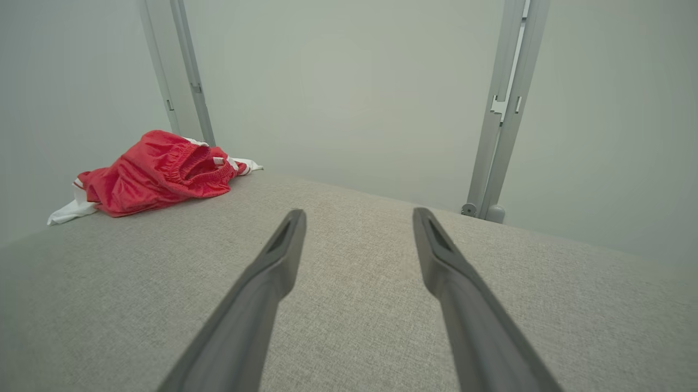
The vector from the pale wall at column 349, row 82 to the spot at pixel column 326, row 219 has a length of 473 mm.
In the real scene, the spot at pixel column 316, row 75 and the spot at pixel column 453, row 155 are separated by 431 mm, point to point.
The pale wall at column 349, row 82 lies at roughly 708 mm from the camera.
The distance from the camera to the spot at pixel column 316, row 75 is 745 mm.
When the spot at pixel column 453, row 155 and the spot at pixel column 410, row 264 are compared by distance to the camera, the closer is the spot at pixel column 410, row 264.
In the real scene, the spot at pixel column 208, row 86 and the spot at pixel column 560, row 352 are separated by 1135 mm, point to point.
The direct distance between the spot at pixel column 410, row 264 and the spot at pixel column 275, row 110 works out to 736 mm.
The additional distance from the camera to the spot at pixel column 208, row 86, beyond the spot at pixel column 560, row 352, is 760 mm.
